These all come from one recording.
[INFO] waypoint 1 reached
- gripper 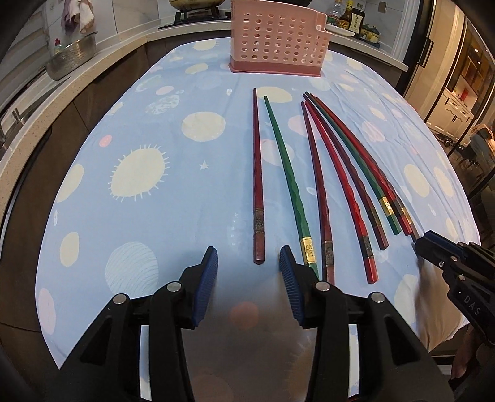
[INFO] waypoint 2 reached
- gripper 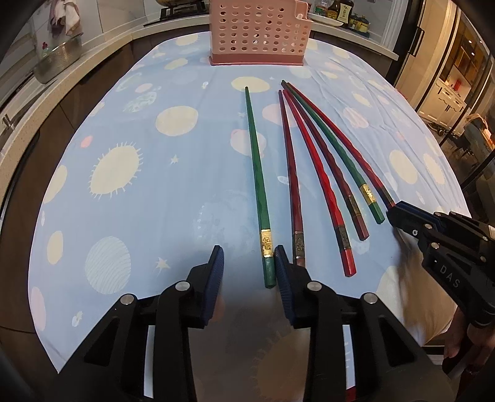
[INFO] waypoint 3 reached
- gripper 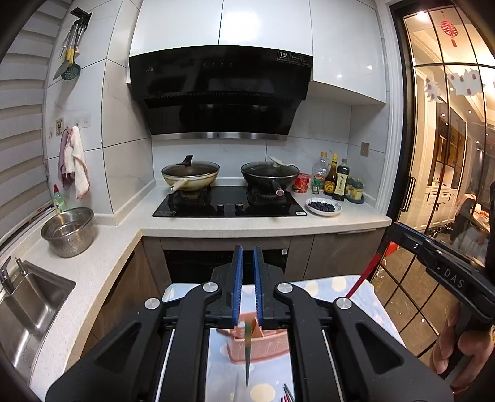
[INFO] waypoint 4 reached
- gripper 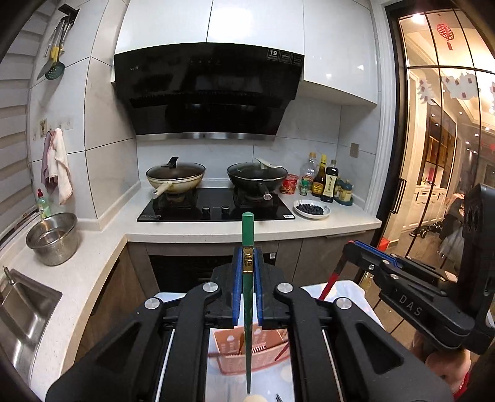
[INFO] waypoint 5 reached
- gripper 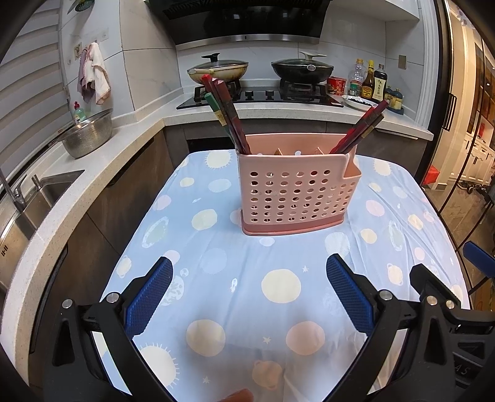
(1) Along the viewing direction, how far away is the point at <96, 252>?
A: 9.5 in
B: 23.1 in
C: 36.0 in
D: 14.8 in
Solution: D: 14.8 in
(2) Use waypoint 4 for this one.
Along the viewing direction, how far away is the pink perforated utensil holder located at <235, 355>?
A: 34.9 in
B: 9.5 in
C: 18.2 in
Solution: B: 9.5 in
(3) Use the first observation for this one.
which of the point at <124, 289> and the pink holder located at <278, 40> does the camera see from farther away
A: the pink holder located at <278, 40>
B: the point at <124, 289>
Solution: A: the pink holder located at <278, 40>
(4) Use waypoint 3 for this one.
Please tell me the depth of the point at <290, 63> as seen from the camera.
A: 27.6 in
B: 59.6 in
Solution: A: 27.6 in
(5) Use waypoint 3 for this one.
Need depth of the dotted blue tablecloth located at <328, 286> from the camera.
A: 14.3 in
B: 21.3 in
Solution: B: 21.3 in
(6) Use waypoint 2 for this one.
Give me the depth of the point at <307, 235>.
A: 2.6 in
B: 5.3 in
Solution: B: 5.3 in
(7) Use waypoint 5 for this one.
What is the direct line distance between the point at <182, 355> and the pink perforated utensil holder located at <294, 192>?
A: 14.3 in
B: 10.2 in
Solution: B: 10.2 in
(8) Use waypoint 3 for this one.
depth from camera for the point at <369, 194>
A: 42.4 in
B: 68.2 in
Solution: A: 42.4 in
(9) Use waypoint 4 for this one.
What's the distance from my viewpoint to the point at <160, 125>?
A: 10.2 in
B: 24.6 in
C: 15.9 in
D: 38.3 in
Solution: D: 38.3 in
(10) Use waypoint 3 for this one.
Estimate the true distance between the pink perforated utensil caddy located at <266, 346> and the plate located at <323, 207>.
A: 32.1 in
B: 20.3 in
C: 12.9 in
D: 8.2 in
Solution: A: 32.1 in
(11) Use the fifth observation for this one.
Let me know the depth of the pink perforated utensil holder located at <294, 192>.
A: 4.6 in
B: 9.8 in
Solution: B: 9.8 in
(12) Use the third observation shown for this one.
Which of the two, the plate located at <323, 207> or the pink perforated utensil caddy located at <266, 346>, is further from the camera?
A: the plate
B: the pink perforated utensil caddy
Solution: A: the plate
